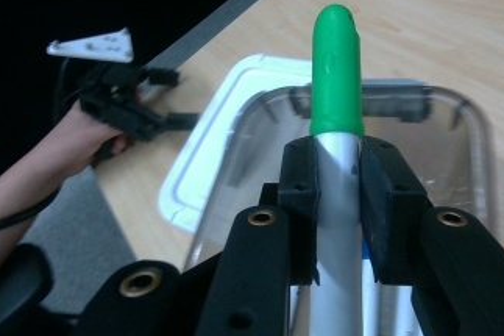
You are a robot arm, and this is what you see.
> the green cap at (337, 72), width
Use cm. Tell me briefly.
The green cap at (337, 72) is approximately 1.7 cm in width.
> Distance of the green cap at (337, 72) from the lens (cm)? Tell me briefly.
The z-distance from the camera to the green cap at (337, 72) is 11.8 cm.
